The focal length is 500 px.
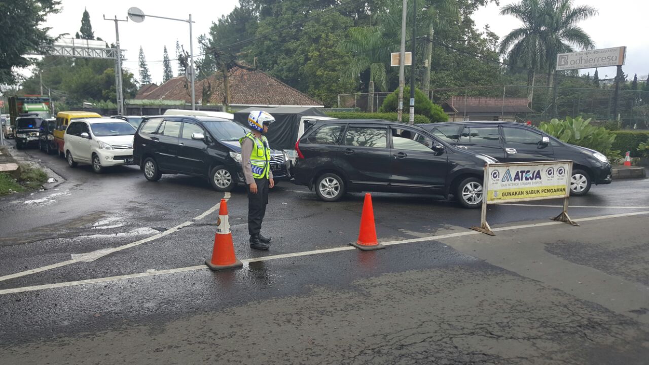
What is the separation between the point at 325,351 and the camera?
404 cm

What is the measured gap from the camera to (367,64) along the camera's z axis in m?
37.7

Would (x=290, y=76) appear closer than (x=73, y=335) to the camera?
No

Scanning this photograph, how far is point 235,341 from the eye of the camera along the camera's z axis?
13.8 ft

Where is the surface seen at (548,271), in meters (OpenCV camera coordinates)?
(2.74, 1.09, 6.12)

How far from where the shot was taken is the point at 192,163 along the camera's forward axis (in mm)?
12750

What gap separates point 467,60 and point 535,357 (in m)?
45.3

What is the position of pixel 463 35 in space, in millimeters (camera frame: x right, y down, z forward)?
(12923, -13679, 46656)

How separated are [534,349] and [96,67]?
247 ft

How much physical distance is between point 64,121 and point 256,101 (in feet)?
78.4

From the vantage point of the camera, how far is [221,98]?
43.8 metres

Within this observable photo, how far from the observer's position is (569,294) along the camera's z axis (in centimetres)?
536

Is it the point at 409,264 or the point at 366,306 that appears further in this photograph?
the point at 409,264

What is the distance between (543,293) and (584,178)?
7.70 m

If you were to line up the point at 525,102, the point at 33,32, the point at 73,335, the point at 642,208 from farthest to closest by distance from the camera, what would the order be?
the point at 525,102
the point at 33,32
the point at 642,208
the point at 73,335

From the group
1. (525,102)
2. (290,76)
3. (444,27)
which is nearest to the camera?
(444,27)

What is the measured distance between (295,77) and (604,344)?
4818cm

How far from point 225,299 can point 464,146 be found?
8.79 metres

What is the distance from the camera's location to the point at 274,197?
1134 cm

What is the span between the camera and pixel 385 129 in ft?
34.9

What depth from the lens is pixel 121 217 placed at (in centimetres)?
927

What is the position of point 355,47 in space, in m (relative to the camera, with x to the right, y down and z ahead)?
(2.35, -10.12, 37.66)
